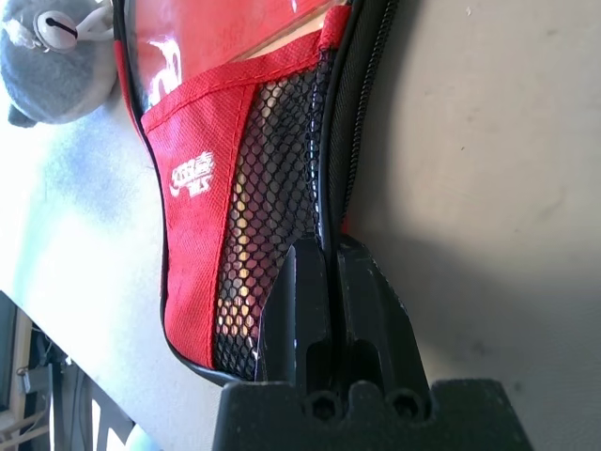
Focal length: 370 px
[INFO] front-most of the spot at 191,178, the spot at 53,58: the spot at 191,178
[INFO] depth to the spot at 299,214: 12 cm
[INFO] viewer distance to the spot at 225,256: 13 cm
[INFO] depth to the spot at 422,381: 7 cm
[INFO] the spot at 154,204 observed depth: 20 cm
